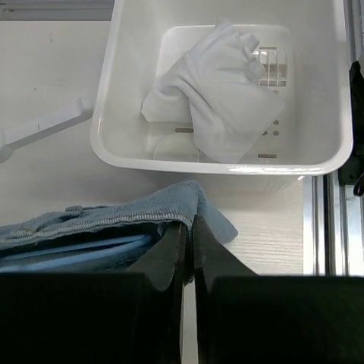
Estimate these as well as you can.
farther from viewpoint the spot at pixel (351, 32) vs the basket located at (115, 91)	The spot at pixel (351, 32)
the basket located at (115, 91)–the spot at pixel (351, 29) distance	44.6 cm
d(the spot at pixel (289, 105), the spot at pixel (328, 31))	12.7 cm
